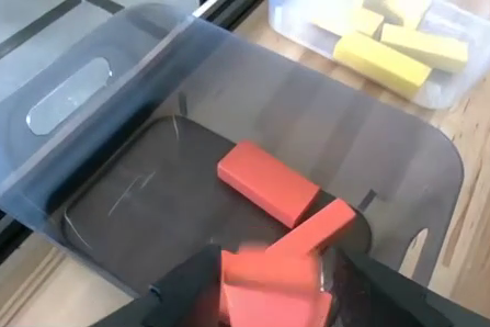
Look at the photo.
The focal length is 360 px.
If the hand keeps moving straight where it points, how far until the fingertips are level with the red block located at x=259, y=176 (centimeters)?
12.1 cm
